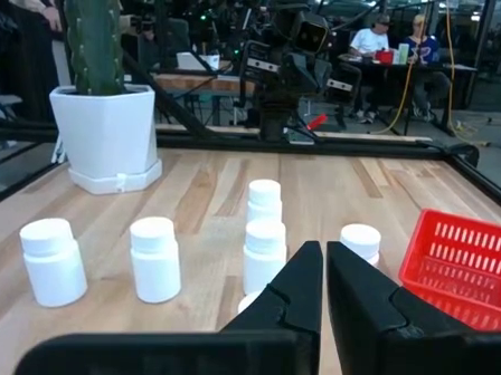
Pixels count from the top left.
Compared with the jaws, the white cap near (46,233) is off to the left.
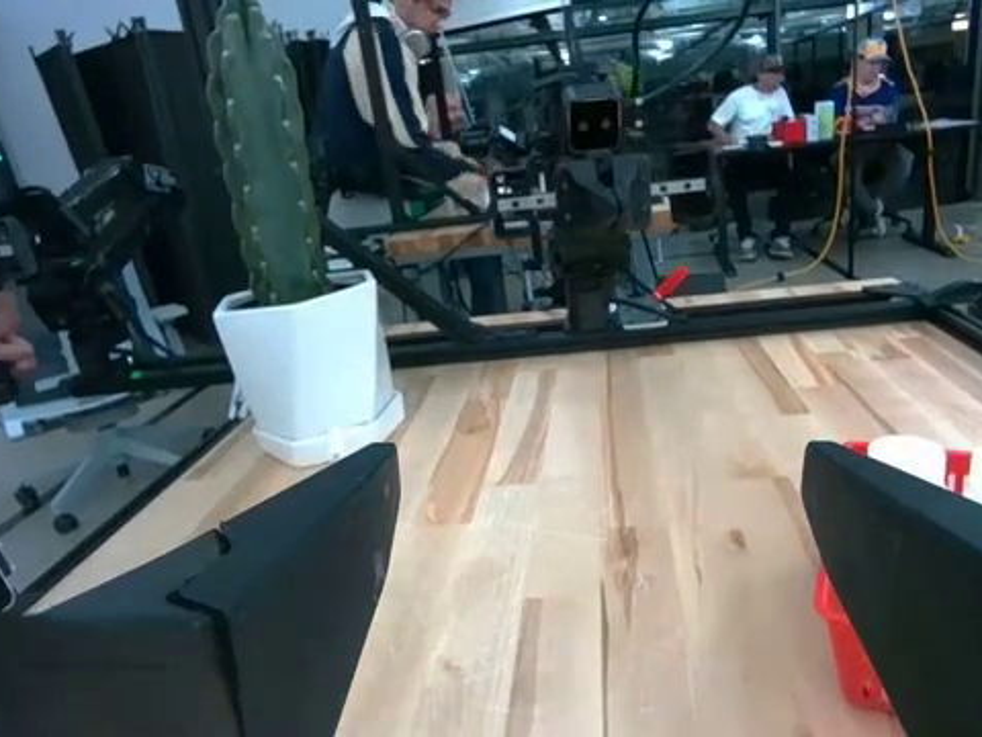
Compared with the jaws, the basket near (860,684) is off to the right.
